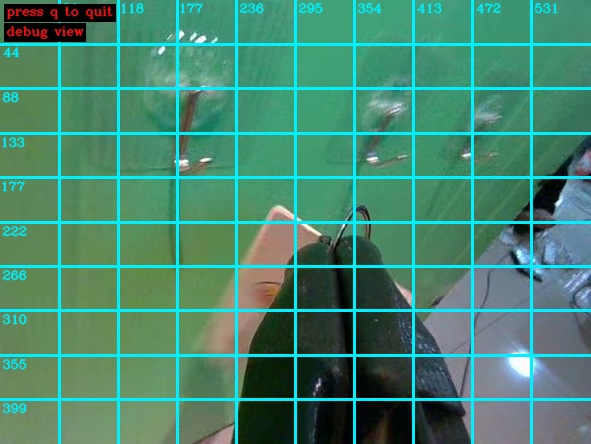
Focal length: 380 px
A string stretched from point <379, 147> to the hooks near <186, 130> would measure 10 cm.
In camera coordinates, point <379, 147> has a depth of 19 cm.
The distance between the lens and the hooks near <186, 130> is 13 cm.
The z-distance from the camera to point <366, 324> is 6 cm.
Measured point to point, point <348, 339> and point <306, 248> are 3 cm apart.
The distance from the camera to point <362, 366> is 6 cm.
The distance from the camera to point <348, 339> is 6 cm.
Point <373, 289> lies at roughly 7 cm from the camera.
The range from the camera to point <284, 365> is 6 cm.
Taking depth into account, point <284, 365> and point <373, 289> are 2 cm apart.
